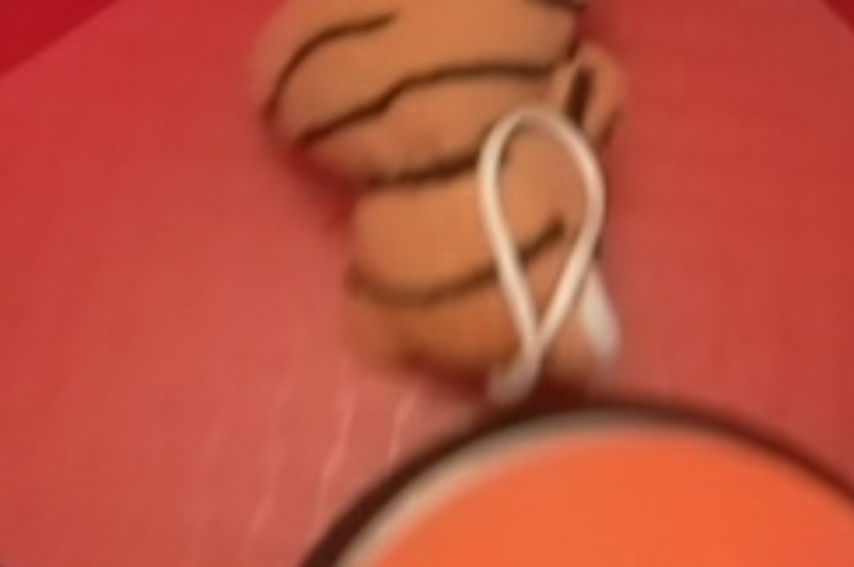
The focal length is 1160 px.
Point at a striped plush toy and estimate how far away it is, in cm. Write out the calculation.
Location: (432, 71)
Edge pixels: (317, 160), (610, 134)
Span in pixels = √((610 - 317)² + (160 - 134)²) = 294 px
Physical span ≈ 3.5 cm
Depth = focal length × physical span / span in pixels = 1160 × 3.5 / 294 = 13.8 cm
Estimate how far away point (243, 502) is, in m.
0.145
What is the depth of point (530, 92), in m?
0.133
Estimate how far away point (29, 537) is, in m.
0.144
